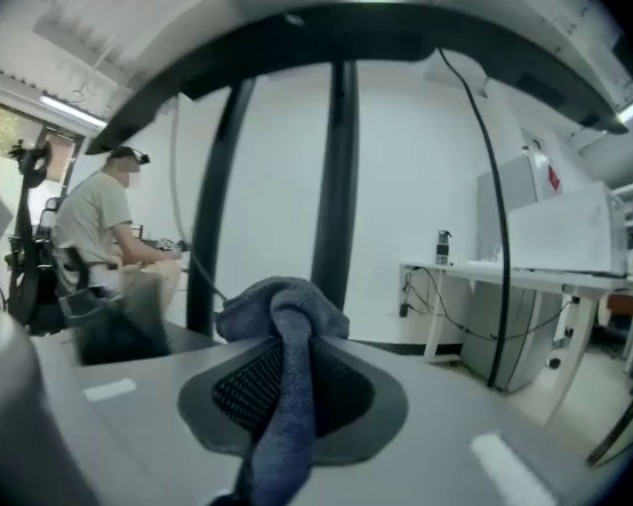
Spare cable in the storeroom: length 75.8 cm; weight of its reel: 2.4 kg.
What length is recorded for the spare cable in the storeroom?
75.8 cm

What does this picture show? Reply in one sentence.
A wide-angle view of a white-walled room shows a blue-grey cloth on a grey surface in front of dark upright posts, with a person sitting on the left and a white table on the right.

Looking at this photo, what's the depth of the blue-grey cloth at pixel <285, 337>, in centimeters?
Looks like 9.5 cm.

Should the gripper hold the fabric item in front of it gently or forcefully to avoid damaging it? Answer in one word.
Gently

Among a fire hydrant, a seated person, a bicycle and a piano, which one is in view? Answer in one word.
Person

